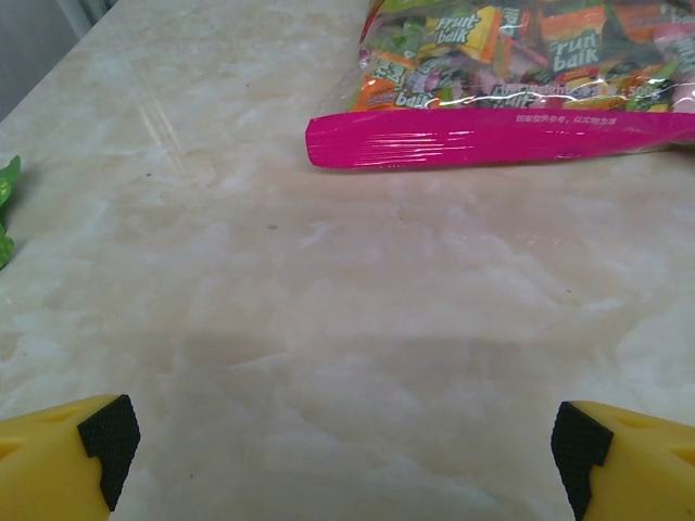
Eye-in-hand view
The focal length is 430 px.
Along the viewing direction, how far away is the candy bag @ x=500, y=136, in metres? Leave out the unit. 0.182
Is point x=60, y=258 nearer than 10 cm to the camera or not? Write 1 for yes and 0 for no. 0
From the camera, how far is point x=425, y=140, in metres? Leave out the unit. 0.186
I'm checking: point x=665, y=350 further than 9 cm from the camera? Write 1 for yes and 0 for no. 1
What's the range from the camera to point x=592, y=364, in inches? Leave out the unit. 5.8
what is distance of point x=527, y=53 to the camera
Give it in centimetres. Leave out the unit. 19.6
